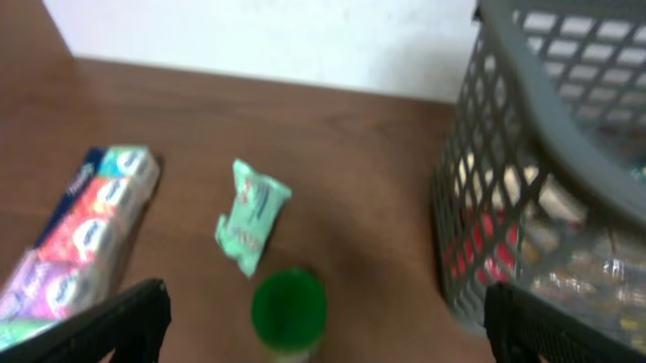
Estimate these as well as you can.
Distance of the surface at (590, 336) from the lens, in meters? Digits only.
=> 0.060
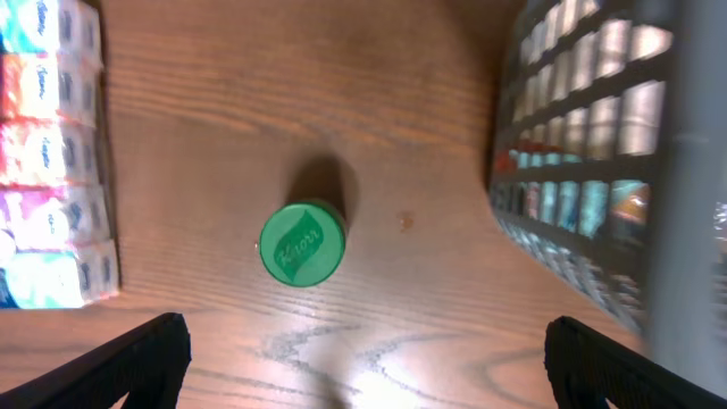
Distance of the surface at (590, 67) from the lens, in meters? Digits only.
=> 0.169
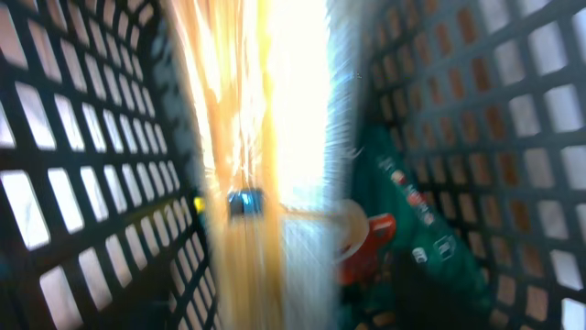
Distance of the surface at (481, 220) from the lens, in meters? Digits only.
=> 0.235
